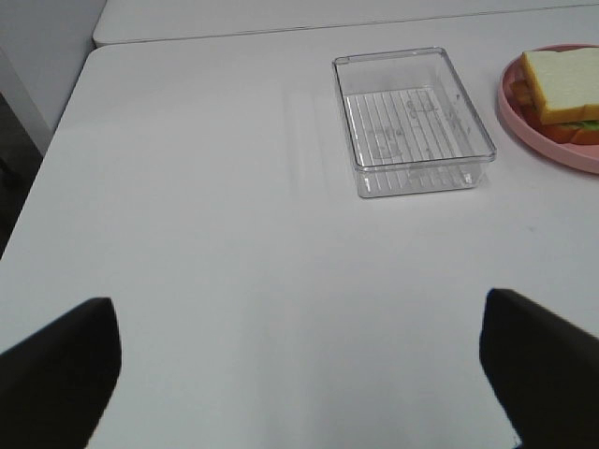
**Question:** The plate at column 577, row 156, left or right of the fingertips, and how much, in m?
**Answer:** 0.281 m right.

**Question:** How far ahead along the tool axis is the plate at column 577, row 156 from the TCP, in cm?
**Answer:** 34.2 cm more.

